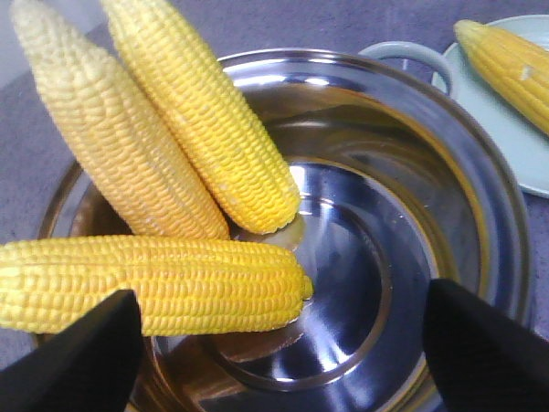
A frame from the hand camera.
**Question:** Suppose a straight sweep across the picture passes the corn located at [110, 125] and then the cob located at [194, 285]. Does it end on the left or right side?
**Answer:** right

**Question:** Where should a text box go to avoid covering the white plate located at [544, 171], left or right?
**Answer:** left

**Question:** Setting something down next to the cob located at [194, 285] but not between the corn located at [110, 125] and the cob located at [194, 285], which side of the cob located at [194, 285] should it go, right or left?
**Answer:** right

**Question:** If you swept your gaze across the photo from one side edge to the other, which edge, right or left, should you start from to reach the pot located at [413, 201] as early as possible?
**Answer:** right

